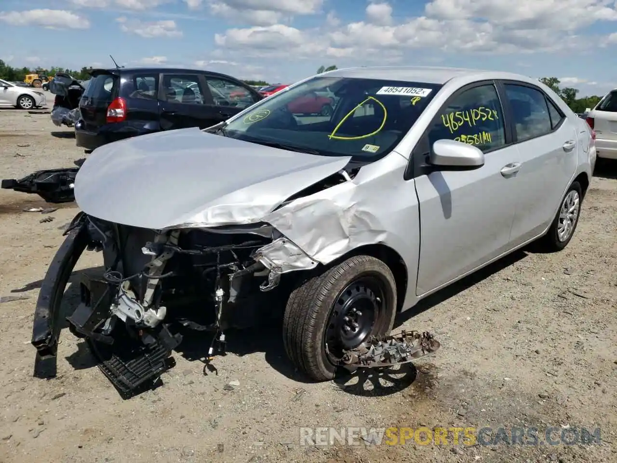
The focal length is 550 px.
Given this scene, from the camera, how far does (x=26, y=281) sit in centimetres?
465

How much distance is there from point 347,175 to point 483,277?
2492 mm

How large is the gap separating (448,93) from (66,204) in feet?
17.3

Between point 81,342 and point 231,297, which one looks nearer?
point 231,297

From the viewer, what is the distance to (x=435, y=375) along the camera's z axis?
11.3 ft

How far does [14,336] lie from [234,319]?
1739mm

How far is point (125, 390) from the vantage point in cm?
305

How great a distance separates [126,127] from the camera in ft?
26.8

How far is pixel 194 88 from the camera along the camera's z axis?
352 inches

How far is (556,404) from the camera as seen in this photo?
320 cm

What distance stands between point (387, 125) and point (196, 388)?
2034mm

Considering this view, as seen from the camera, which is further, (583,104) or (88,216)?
(583,104)

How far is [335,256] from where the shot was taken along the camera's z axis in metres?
2.97

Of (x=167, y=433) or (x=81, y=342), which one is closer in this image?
(x=167, y=433)

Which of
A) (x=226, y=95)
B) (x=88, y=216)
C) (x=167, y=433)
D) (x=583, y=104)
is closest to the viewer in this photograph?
(x=167, y=433)

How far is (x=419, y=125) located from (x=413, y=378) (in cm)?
160

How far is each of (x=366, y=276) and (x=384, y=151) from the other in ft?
2.59

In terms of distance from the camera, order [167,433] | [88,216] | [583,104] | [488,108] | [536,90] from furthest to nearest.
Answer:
[583,104] > [536,90] > [488,108] > [88,216] > [167,433]

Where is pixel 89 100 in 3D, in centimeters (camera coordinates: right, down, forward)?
(-348, -208, 873)

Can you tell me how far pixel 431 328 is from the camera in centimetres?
407

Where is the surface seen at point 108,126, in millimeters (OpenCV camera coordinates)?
(-2996, -1579, 8250)

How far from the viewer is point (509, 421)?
3025 mm

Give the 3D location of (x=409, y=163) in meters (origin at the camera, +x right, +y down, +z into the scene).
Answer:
(0.62, -0.42, 3.38)
